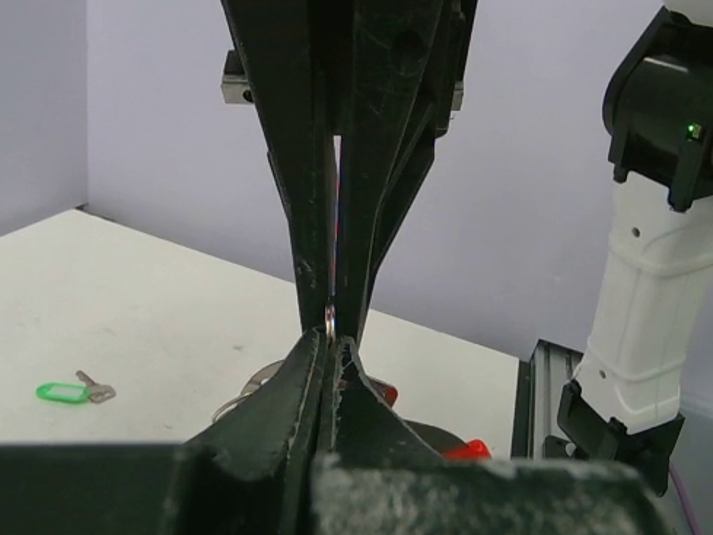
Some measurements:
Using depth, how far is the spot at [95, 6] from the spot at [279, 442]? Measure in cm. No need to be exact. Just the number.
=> 90
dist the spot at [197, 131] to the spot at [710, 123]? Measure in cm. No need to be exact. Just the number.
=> 68
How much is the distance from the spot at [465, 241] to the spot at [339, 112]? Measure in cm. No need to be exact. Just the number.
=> 65
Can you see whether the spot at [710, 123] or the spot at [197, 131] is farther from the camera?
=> spot at [197, 131]
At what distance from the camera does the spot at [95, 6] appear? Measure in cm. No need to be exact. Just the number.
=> 80
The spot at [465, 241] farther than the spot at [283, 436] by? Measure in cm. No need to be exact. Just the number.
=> 69
